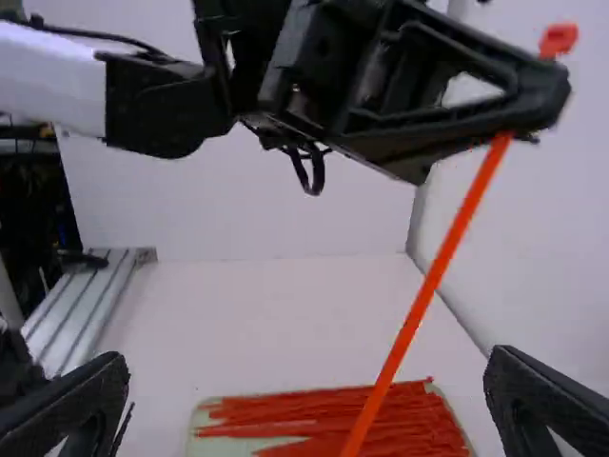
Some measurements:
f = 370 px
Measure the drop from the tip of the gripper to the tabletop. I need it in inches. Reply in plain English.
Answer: I'd estimate 15.5 in.
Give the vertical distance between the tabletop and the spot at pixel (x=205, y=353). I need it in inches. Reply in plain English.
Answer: Its height is 0.0 in.
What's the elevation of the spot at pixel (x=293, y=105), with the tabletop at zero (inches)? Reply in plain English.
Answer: Its height is 17.5 in.
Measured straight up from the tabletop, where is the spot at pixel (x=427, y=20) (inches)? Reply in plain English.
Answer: Its height is 18.9 in.
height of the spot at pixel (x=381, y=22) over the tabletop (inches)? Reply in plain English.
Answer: It's 18.9 in up.
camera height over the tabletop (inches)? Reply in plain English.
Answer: The camera is at 18.4 in.
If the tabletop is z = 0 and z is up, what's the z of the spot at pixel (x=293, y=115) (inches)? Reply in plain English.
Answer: It's 17.3 in up.
